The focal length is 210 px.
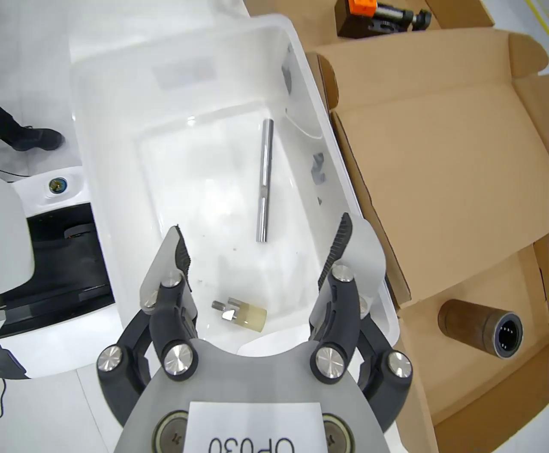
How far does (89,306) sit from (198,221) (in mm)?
564

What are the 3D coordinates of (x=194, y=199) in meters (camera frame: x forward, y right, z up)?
(0.245, -0.084, 0.020)

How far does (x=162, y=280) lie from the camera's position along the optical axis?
8.6cm

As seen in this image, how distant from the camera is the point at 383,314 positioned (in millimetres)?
157

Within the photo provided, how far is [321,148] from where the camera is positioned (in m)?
0.18

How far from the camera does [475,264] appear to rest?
19.5 cm

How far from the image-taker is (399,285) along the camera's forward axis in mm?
178

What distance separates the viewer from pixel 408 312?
24.8 centimetres

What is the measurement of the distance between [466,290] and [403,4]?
1.491ft

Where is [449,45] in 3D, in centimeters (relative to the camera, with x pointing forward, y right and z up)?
(21.8, 22.8, 20.8)

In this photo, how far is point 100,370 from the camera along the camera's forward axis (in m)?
0.06

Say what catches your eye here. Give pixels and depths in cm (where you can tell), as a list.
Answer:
- steel rod (264, 179): 24.6 cm
- dark metal cylinder (479, 327)
- small pale fitting (239, 313): 21.6 cm
- clear plastic bin (103, 141)

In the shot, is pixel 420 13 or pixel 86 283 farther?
pixel 86 283

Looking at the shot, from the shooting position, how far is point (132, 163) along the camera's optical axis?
0.24 meters

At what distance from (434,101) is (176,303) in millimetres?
324

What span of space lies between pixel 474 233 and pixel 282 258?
211mm

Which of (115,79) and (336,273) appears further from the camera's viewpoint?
(115,79)

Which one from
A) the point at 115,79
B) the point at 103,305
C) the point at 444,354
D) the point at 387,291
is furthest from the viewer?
the point at 103,305
